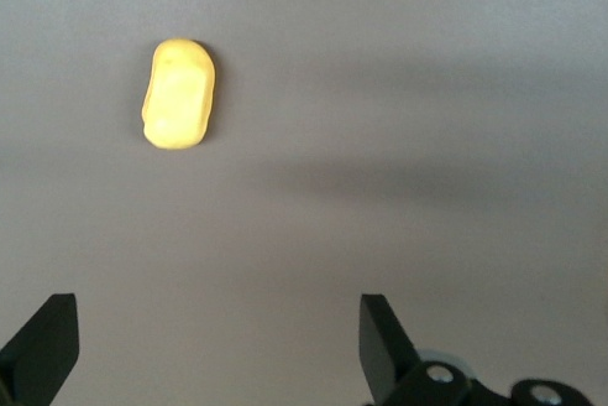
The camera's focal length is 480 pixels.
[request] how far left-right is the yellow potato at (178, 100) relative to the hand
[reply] 47 mm left.
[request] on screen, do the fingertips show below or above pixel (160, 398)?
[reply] Above.
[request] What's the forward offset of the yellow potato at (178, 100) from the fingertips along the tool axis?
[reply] Approximately 224 mm.
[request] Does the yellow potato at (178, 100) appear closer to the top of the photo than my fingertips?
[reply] Yes.
